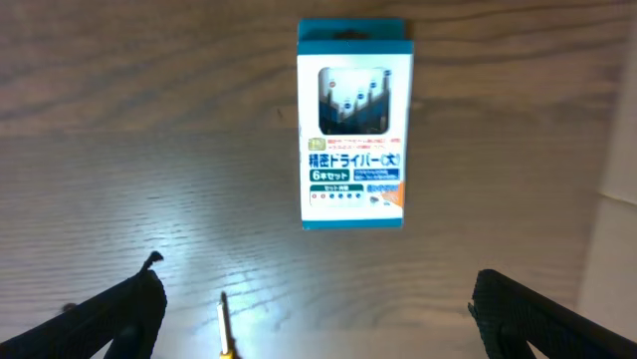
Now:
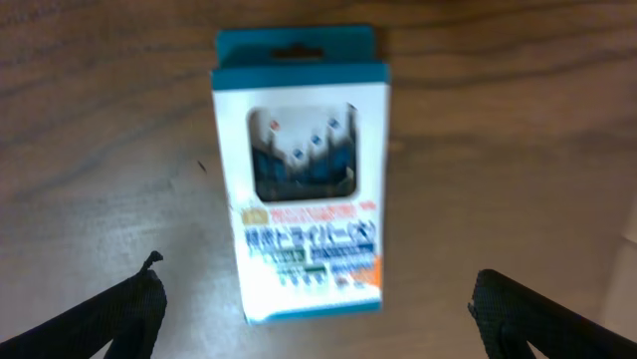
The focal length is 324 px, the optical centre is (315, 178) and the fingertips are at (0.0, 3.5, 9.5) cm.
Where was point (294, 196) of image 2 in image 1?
[344, 132]
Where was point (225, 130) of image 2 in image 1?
[302, 82]
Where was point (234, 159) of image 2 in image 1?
[306, 103]
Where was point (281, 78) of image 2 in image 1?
[340, 49]
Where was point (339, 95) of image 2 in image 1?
[379, 61]
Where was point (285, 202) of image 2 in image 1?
[338, 135]
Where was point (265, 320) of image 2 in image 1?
[317, 226]
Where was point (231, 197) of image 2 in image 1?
[302, 130]
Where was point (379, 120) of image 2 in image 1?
[405, 81]
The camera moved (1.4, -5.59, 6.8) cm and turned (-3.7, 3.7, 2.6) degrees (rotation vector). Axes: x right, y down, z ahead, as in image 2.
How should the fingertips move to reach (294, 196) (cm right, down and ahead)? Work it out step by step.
Match in image 1: (344, 132)
Lens distortion: small
Without the rotation = (344, 132) rotated by (3.7, -3.7, -2.6) degrees = (321, 110)
Disparity in y = 110 - 196 = -86 px
Pixels from centre = 110 - 178 = -68 px
Depth = (focal length × move down - pixels from centre × move ahead) / disparity = (324 × (-5.59) - (-68) × 6.8) / (-86) = (-1811.16 - (-462.4)) / (-86) = -1348.76 / (-86) = 15.7 cm
Right of the camera = (x - centre x) × depth / focal length = (294 - 315) × 15.7 / 324 = -1.0 cm
Down from the camera = (y - centre y) × depth / focal length = (196 - 178) × 15.7 / 324 = 0.9 cm
From the fingertips = (right, down, depth) - fingertips = (-1.0, 0.9, 15.7) - (0.0, 3.5, 9.5) = (-1.0, -2.6, 6.2) cm
Would closing now pinch that exact spot? no
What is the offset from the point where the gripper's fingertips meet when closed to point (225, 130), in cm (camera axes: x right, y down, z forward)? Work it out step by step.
Match in image 1: (302, 82)
Lens distortion: small
Without the rotation = (302, 82) rotated by (3.7, -3.7, -2.6) degrees = (275, 59)
Disparity in y = 59 - 130 = -71 px
Pixels from centre = 59 - 178 = -119 px
Depth = (focal length × move down - pixels from centre × move ahead) / disparity = (324 × (-5.59) - (-119) × 6.8) / (-71) = (-1811.16 - (-809.2)) / (-71) = -1001.96 / (-71) = 14.1 cm
Right of the camera = (x - centre x) × depth / focal length = (225 - 315) × 14.1 / 324 = -3.9 cm
Down from the camera = (y - centre y) × depth / focal length = (130 - 178) × 14.1 / 324 = -2.1 cm
From the fingertips = (right, down, depth) - fingertips = (-3.9, -2.1, 14.1) - (0.0, 3.5, 9.5) = (-3.9, -5.6, 4.6) cm
Would closing now pinch that exact spot? no
